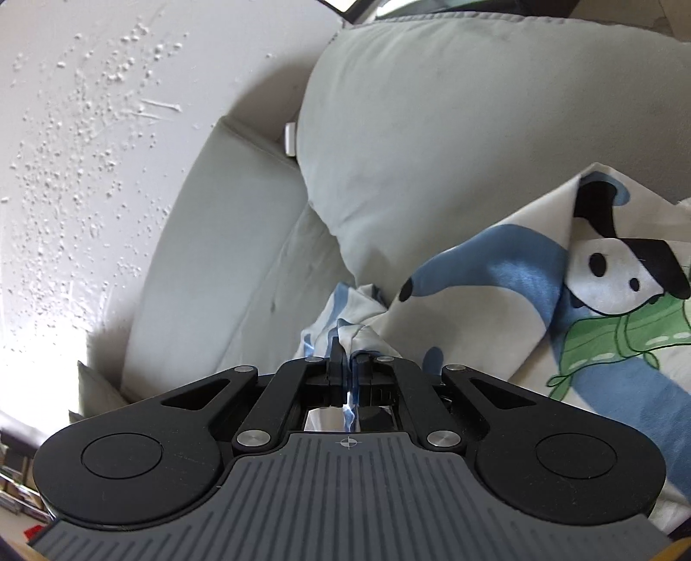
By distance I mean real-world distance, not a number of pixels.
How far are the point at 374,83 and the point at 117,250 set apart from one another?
0.774m

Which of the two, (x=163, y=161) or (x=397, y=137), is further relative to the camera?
(x=163, y=161)

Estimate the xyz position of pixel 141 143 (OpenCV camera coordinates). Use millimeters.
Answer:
(-490, -305, 580)

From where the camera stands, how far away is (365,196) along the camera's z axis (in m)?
0.282

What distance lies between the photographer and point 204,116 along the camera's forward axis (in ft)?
1.970

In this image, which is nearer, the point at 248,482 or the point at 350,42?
the point at 248,482

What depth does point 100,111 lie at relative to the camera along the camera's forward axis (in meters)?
0.497

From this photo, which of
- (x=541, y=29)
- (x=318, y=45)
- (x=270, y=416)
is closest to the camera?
(x=270, y=416)

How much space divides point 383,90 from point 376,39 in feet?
0.396

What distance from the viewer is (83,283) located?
0.688 meters

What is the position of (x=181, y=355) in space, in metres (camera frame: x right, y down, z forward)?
(-0.441, 0.200, 0.721)

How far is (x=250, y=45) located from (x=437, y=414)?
0.755 m

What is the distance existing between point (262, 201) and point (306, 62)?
1.114 feet

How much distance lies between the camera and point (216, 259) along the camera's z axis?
2.062 ft

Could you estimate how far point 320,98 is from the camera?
0.429 m

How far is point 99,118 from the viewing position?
506 millimetres

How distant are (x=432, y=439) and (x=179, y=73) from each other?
77.9cm

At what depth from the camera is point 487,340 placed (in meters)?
0.126

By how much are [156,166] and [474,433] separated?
2.611ft

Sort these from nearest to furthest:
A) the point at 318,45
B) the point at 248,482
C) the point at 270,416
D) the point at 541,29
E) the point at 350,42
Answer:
1. the point at 248,482
2. the point at 270,416
3. the point at 541,29
4. the point at 350,42
5. the point at 318,45

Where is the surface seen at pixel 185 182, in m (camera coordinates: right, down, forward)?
(-0.352, -0.196, 0.588)

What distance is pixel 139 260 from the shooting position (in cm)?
71.9
